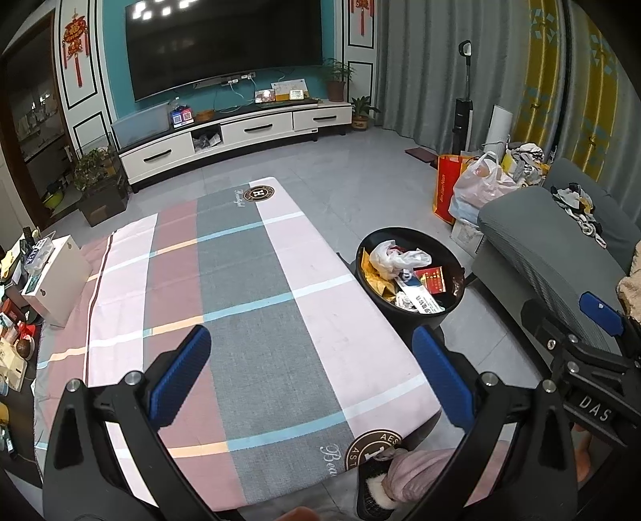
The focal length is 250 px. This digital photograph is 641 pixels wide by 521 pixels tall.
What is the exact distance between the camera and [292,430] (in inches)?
9.77

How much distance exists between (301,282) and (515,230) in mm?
678

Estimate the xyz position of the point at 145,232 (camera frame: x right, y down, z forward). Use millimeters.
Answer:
(-425, -65, 527)

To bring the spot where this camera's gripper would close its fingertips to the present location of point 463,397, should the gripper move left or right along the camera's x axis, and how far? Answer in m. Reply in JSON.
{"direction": "right", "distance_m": 0.050}

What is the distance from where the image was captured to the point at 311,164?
1696 mm

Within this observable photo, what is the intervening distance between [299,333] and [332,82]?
2.333 m

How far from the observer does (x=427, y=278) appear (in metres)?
0.469

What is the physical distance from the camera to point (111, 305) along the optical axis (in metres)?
0.371

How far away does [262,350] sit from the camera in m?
0.328

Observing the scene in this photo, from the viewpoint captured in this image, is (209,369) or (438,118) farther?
(438,118)

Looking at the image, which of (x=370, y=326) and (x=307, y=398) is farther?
(x=370, y=326)

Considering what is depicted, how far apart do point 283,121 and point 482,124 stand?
1623 millimetres

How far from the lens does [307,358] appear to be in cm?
32.0

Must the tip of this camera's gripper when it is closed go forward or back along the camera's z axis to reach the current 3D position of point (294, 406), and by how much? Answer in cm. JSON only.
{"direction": "forward", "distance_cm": 14.0}

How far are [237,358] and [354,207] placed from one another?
111.9 cm

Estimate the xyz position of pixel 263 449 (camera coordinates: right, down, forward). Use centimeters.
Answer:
(-5.7, 23.3, 22.8)

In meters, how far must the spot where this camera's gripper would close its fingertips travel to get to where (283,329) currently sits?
0.237

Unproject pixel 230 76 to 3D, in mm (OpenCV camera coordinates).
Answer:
(-659, -1489, 1546)

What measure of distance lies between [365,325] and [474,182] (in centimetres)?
87.7

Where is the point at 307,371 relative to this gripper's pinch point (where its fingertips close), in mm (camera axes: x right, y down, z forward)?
(-3, 118, 175)

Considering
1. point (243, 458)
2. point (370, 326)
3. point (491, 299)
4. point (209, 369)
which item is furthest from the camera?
point (491, 299)

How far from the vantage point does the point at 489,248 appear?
0.695 m

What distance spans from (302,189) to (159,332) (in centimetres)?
123.7

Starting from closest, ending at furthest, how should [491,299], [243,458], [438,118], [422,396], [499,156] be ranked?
[243,458]
[422,396]
[491,299]
[499,156]
[438,118]

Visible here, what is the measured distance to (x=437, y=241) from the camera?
46.9 cm

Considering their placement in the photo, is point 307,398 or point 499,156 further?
point 499,156

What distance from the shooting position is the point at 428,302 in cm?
42.8
